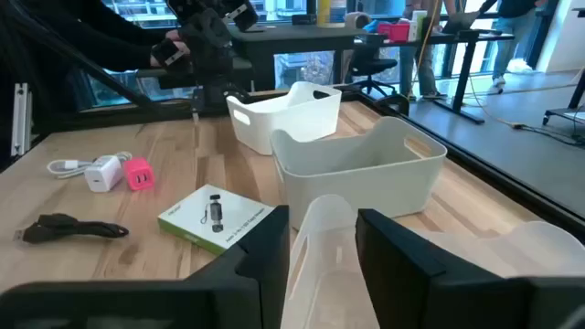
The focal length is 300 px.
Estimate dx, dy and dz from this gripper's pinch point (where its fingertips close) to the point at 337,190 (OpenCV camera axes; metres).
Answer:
(0.032, 0.006, 0.199)

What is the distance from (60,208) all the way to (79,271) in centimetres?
14.1

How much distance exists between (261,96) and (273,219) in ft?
2.355

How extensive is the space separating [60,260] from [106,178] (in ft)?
0.451

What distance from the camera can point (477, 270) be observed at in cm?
6.0

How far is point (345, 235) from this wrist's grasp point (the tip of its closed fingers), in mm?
188

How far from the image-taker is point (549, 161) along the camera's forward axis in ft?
6.638

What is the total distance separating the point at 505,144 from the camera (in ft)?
7.376

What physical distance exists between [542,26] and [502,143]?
2.469 meters

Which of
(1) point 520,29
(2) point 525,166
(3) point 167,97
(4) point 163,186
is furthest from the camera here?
(1) point 520,29

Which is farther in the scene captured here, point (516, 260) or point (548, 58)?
point (548, 58)

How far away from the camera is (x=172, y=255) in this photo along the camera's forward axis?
312 millimetres

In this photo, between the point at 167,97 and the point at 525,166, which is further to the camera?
the point at 525,166

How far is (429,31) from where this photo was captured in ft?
7.310

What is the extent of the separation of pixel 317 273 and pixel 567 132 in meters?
3.063

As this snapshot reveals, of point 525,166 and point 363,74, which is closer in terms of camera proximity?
point 525,166

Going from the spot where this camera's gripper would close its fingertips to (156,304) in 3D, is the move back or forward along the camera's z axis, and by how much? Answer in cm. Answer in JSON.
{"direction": "back", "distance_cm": 7.4}

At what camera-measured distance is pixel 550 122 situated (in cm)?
258.1

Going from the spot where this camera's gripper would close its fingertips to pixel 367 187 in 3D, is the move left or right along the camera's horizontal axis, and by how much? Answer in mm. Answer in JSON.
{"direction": "right", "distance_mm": 65}

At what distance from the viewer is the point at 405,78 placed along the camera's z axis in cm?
303.3

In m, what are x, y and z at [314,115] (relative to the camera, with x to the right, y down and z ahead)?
(0.032, -0.091, 0.532)

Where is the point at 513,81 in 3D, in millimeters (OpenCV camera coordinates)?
(2657, -1042, 3607)

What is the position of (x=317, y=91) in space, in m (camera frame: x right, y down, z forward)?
(0.044, -0.158, 0.627)

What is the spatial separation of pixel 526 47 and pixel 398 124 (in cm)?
457.8

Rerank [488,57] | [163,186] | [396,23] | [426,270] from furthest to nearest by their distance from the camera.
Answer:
1. [488,57]
2. [396,23]
3. [163,186]
4. [426,270]

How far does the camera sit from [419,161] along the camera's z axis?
314 millimetres

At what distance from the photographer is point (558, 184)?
1.785 m
